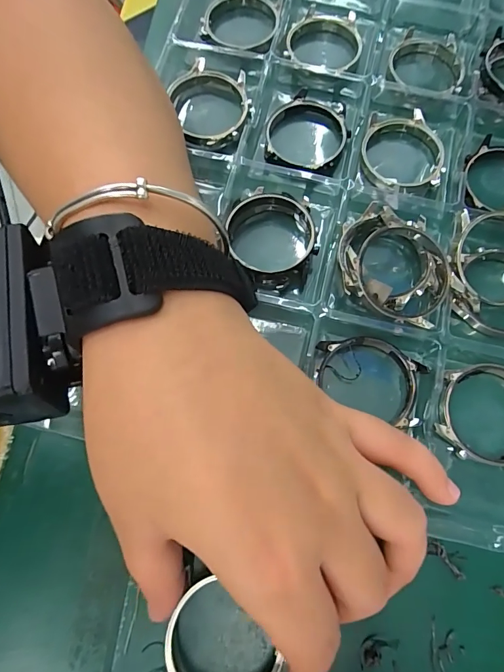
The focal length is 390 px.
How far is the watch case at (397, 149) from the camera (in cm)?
22.1
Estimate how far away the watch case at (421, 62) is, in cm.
23.6
